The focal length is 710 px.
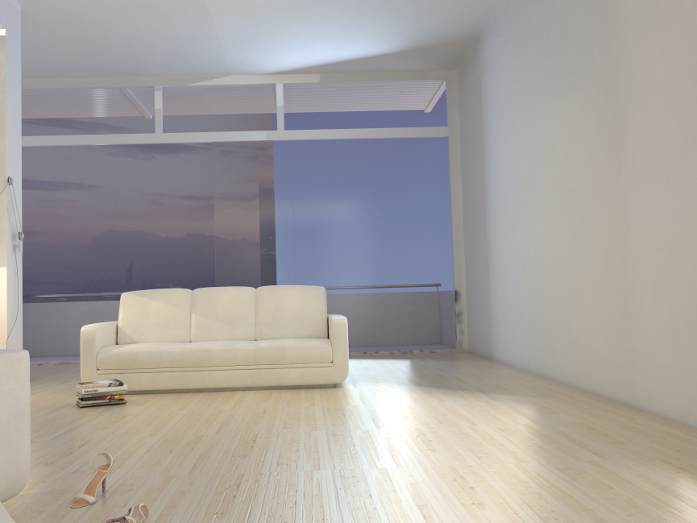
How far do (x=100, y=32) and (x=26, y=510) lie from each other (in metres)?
6.06

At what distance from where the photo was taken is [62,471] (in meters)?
3.14

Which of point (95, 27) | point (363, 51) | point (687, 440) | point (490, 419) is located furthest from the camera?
point (363, 51)

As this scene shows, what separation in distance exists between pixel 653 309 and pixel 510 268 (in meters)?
2.86

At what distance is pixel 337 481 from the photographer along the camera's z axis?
2.87m

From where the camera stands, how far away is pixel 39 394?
5862 mm

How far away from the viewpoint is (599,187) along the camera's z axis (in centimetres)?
491

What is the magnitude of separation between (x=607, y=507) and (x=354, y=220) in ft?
22.3

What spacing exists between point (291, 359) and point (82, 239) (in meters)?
8.79

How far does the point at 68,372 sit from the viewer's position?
25.2ft

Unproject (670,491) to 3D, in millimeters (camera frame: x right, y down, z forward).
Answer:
(1165, 831, 2632)

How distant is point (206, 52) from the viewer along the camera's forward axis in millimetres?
8155

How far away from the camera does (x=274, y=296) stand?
6.43 m

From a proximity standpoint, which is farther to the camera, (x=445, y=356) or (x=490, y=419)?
(x=445, y=356)

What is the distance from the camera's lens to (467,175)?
28.7 ft

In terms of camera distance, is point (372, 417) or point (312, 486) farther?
point (372, 417)

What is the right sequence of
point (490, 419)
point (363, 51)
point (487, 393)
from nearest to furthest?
1. point (490, 419)
2. point (487, 393)
3. point (363, 51)

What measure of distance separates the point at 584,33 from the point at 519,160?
1.73 metres

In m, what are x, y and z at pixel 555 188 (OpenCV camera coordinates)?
(1.65, -0.58, 5.74)

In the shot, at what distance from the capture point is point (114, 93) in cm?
929

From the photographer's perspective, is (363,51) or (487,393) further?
(363,51)

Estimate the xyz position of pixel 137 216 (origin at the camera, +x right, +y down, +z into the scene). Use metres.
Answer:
(-4.18, -0.89, 14.00)

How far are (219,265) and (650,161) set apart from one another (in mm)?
5847
